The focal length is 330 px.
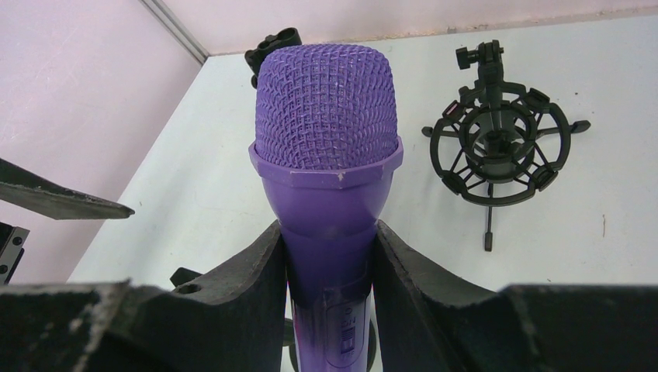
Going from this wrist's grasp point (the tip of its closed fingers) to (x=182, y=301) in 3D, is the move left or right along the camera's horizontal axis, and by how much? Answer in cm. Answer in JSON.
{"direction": "left", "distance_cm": 1.8}

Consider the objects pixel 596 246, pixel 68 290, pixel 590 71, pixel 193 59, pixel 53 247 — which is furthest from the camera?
pixel 193 59

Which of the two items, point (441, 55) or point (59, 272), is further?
point (59, 272)

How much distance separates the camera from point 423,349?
0.203 ft

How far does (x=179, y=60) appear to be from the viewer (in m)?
0.89

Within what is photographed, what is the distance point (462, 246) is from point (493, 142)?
7.21 inches

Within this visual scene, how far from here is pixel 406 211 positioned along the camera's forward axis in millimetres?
450

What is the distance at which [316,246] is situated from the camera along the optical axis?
0.349 ft

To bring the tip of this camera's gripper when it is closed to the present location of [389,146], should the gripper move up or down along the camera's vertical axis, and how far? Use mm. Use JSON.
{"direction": "up", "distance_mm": 29}

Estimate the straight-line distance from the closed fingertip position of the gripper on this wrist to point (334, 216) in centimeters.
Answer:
5.2

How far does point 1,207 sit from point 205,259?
1.396 feet

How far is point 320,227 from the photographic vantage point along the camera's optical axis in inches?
3.97

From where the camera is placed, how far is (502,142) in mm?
249

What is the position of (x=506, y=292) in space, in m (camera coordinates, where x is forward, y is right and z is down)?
(0.039, 0.021, 0.012)

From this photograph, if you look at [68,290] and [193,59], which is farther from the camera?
[193,59]

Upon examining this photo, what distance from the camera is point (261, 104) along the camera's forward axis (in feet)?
0.31

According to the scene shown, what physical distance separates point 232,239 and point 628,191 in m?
0.53

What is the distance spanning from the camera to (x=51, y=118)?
669mm

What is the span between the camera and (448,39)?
56.8cm

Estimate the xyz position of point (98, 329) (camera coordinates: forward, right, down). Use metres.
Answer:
(0.031, -0.022, 0.014)

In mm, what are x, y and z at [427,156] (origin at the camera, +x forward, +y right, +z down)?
(478, 136, -45)

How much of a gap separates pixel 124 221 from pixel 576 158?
79.4 cm

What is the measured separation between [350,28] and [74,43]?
572 millimetres

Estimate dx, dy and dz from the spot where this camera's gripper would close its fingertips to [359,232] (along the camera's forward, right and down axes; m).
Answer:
(-0.043, 0.009, -0.003)

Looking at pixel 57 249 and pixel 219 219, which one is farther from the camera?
pixel 57 249

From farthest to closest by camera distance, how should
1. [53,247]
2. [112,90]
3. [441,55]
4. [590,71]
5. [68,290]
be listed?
[112,90], [53,247], [441,55], [590,71], [68,290]

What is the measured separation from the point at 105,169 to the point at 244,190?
410mm
